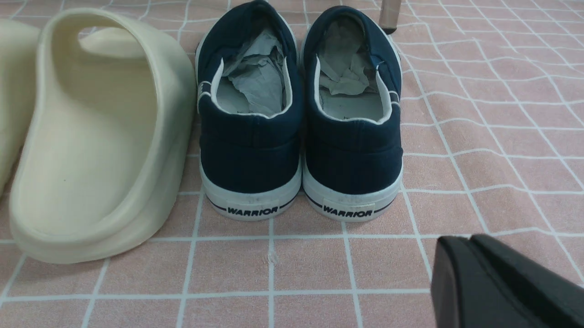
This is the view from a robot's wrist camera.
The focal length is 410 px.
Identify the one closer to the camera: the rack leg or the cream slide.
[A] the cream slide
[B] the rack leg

A

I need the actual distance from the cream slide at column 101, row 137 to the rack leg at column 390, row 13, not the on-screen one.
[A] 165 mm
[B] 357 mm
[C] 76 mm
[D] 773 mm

B

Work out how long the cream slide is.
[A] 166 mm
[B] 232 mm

A

